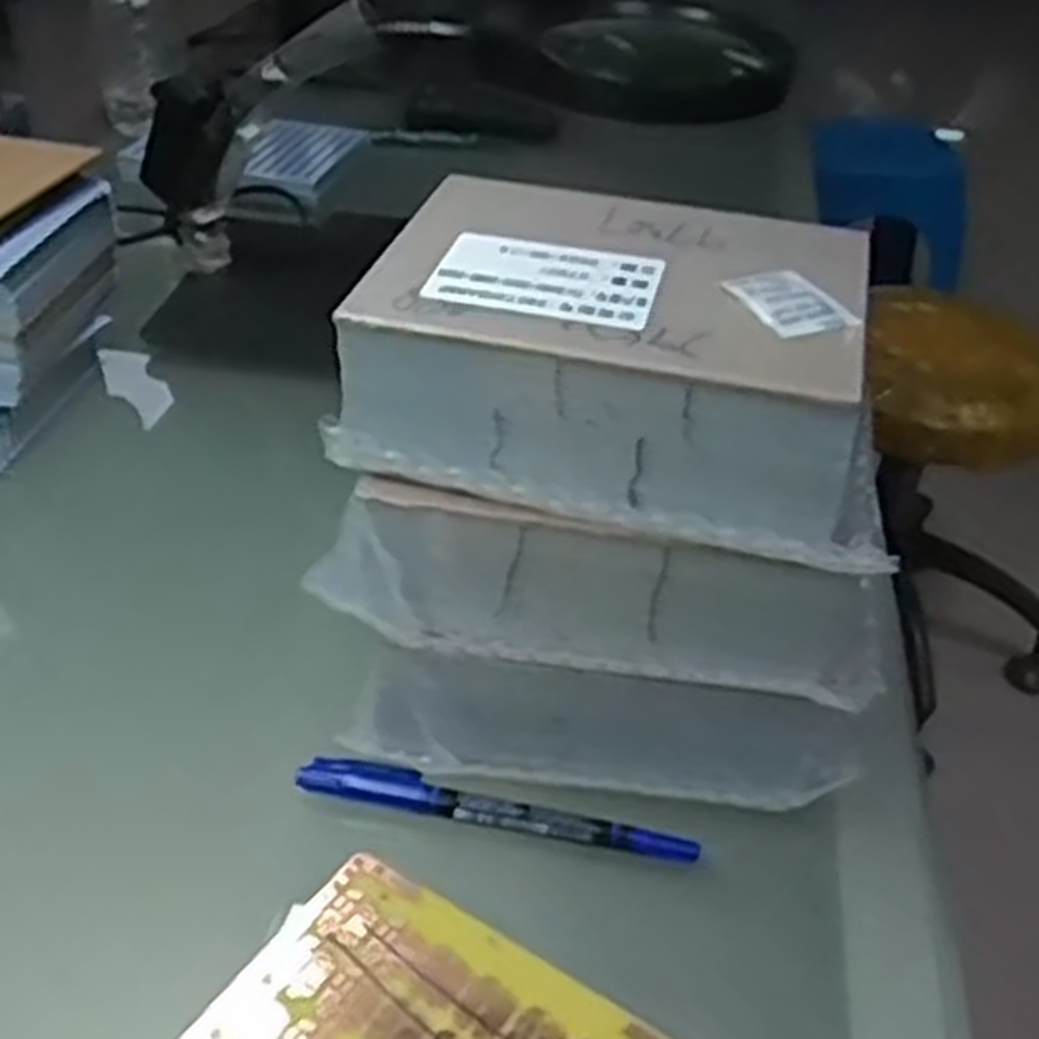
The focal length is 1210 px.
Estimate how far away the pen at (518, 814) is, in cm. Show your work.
Edge pixels: (300, 767), (702, 852)
True span across the view: about 14.3 cm
Span in the image = sqrt((702 - 300)^2 + (852 - 767)^2) = 411 px
Depth = focal length * true span / span in the image = 1210 * 14.3 / 411 = 42.1 cm
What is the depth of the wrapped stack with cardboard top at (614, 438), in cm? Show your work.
Edge pixels: (322, 427), (878, 505)
True span across the view: about 18.2 cm
Span in the image = sqrt((878 - 322)^2 + (505 - 427)^2) = 561 px
Depth = focal length * true span / span in the image = 1210 * 18.2 / 561 = 39.3 cm
